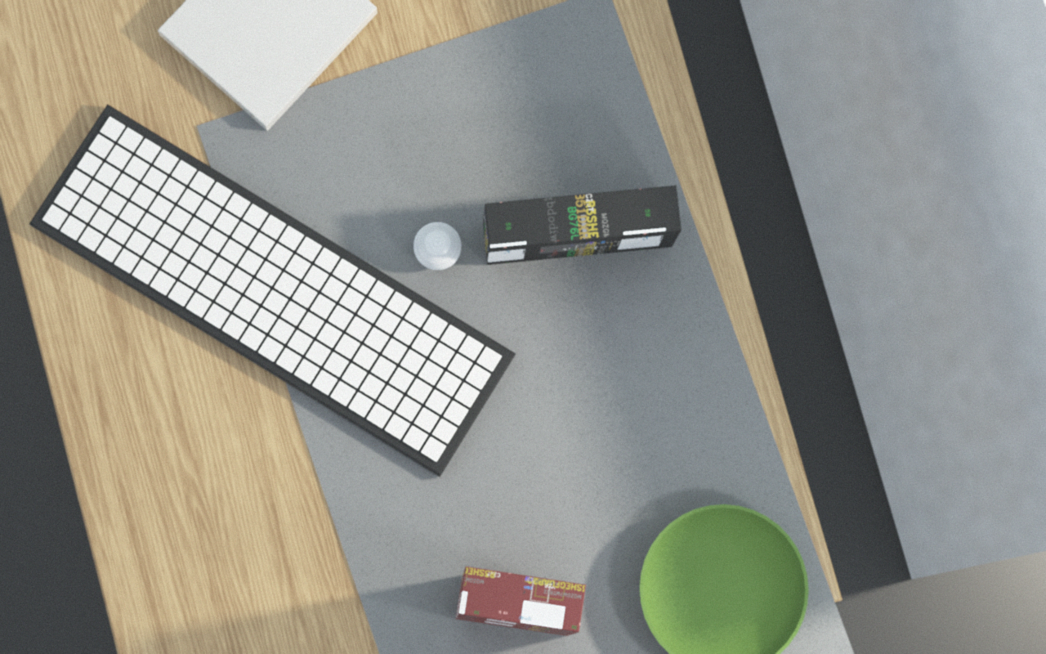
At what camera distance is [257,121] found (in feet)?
7.557

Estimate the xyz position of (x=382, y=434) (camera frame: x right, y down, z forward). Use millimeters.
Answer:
(-126, 96, 2257)

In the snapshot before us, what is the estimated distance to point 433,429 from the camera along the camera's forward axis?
7.414 feet

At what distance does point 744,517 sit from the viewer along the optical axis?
2.247m

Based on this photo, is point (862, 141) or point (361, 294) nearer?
point (361, 294)

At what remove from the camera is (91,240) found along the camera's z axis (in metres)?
2.269

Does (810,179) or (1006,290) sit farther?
(810,179)

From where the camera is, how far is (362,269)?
227.7 cm

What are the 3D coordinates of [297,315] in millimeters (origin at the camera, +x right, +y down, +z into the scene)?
(-202, -11, 2266)

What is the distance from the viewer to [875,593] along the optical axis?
10.312ft

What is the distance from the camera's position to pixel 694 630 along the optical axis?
7.389 feet

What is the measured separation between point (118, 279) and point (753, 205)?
1137 mm

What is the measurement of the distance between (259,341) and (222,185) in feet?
0.481

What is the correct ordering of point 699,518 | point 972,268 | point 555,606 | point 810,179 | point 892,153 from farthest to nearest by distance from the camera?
1. point 810,179
2. point 892,153
3. point 972,268
4. point 699,518
5. point 555,606

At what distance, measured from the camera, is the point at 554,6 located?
2.332 m

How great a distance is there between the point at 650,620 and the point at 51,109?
713 mm

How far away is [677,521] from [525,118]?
1.298ft
